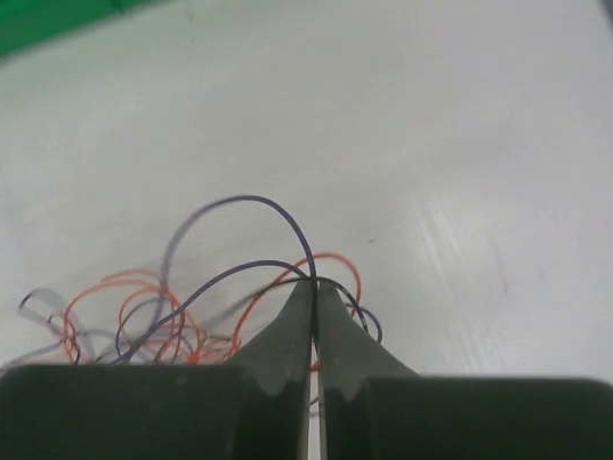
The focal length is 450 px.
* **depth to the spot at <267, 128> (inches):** 15.0
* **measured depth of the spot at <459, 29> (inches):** 14.3
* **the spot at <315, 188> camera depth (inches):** 14.6
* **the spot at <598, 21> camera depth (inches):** 13.8
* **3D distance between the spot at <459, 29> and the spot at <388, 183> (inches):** 5.5
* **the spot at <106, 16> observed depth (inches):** 15.8
